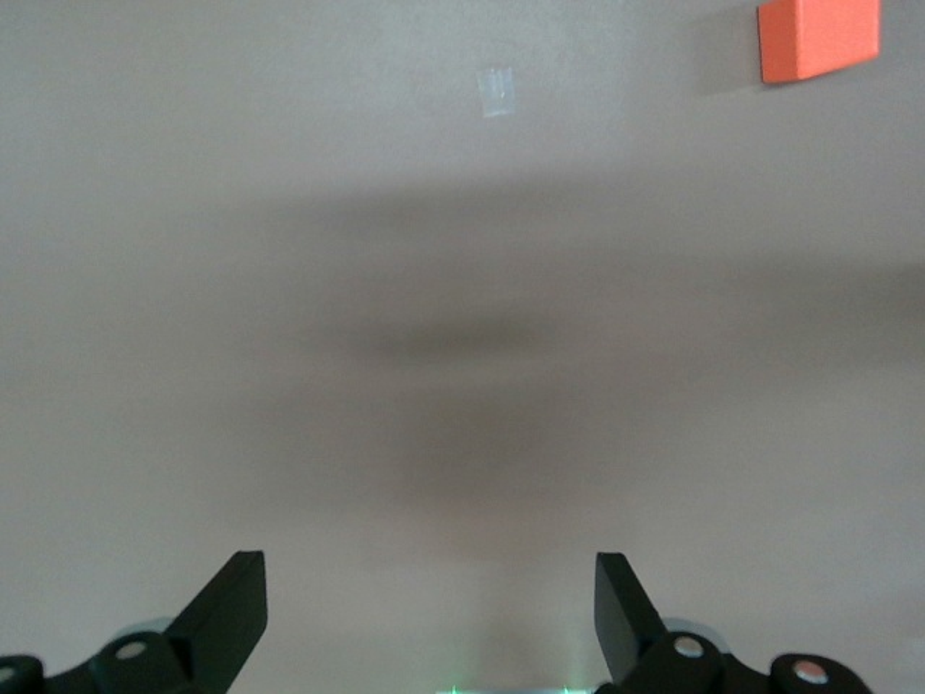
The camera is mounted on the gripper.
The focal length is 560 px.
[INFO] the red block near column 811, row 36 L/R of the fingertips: right
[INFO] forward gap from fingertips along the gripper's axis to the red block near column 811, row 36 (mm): 203
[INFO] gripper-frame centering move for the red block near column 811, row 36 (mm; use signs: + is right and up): 224, 242
